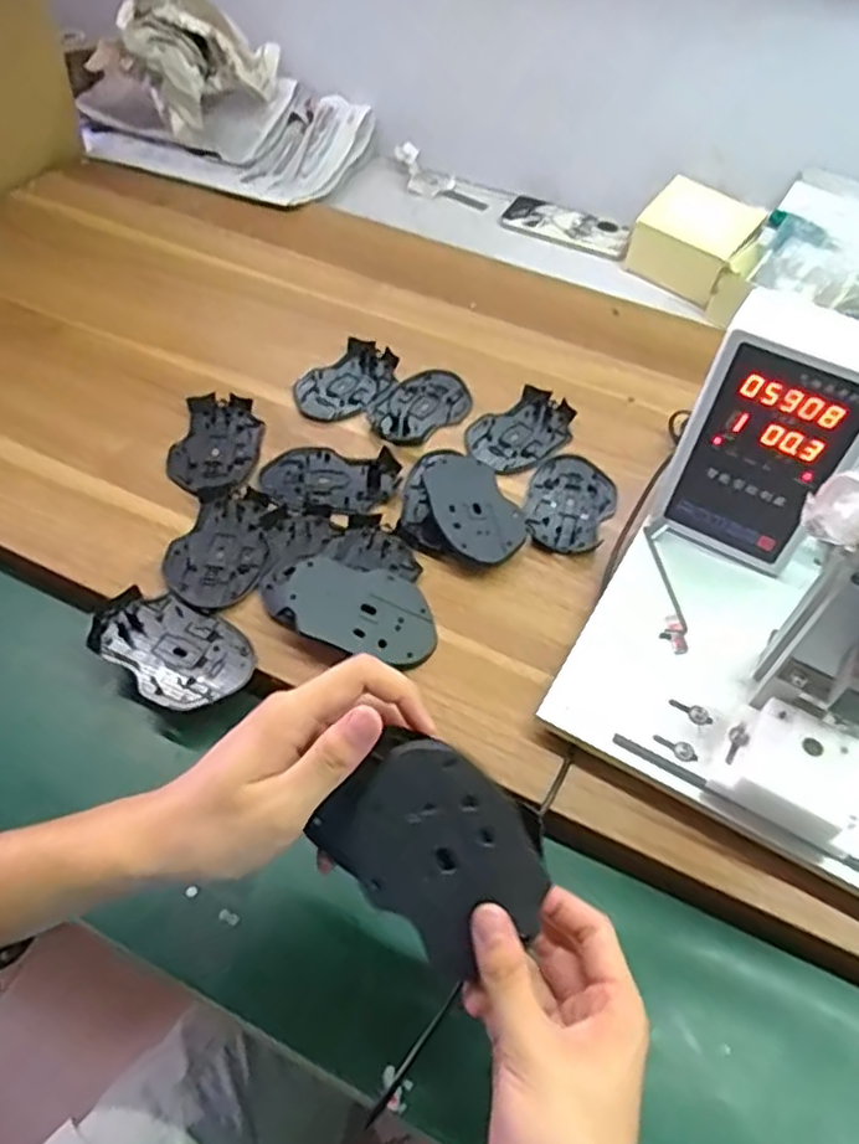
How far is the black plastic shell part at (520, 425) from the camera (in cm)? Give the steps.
Opposite edges: (477, 460), (565, 399)
Actual size: about 9.9 cm
Size in the image = sqrt((565 - 477)^2 + (460 - 399)^2) = 107 px
Focal length: about 760 px
Distance = focal length * actual size / size in the image = 760 * 9.9 / 107 = 70.3 cm
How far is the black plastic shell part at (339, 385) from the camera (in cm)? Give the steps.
Opposite edges: (304, 417), (389, 348)
Actual size: about 10.5 cm
Size in the image = sqrt((389 - 304)^2 + (417 - 348)^2) = 109 px
Distance = focal length * actual size / size in the image = 760 * 10.5 / 109 = 73.2 cm
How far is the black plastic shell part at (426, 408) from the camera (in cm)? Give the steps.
Opposite edges: (374, 433), (464, 382)
Actual size: about 9.8 cm
Size in the image = sqrt((464 - 374)^2 + (433 - 382)^2) = 103 px
Distance = focal length * actual size / size in the image = 760 * 9.8 / 103 = 72.3 cm
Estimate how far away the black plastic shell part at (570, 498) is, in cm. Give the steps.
Opposite edges: (569, 454), (569, 556)
Actual size: about 8.7 cm
Size in the image = 556 - 454 = 102 px
Distance = focal length * actual size / size in the image = 760 * 8.7 / 102 = 64.8 cm
